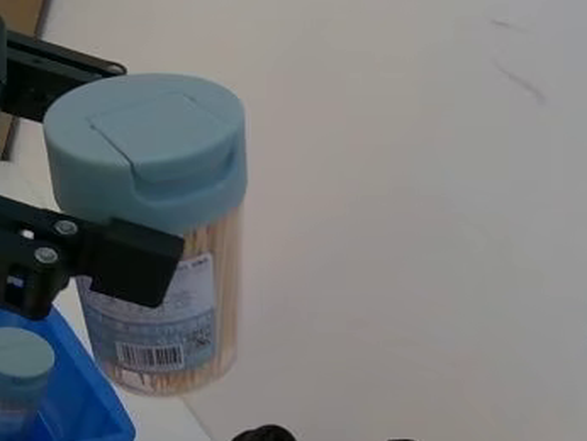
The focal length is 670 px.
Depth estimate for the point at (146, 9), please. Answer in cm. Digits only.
62.2
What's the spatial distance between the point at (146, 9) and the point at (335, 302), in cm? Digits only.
34.3
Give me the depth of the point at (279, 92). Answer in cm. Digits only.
50.2
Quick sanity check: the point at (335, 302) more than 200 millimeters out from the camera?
yes
